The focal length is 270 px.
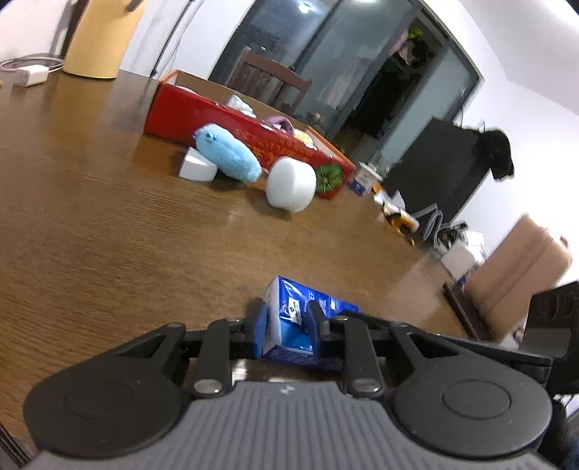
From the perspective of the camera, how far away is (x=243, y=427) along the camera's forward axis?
0.150 feet

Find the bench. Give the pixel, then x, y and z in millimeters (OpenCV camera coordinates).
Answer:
[109, 224], at (-126, -12, 160)

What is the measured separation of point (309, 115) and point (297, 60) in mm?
529

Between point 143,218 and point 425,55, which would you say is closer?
point 143,218

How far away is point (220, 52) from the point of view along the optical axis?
5.097 ft

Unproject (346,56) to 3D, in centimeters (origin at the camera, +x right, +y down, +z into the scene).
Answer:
(49.2, -158.0, 186.9)

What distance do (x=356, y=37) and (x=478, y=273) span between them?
2246 mm

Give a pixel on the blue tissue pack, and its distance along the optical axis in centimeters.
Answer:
(295, 318), 14.7 centimeters

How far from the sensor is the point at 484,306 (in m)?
0.40

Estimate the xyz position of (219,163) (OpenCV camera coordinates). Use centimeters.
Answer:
(-7.5, -8.4, 27.6)

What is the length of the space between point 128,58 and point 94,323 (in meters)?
1.96

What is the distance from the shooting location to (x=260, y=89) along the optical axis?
142.8cm

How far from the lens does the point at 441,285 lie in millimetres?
457

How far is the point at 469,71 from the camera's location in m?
2.00

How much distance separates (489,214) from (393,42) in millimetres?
1873

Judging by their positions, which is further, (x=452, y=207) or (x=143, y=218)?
(x=452, y=207)

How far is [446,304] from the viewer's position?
0.39m

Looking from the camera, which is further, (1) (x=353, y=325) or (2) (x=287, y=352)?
(2) (x=287, y=352)

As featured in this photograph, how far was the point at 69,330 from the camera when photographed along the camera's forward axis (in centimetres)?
9.4
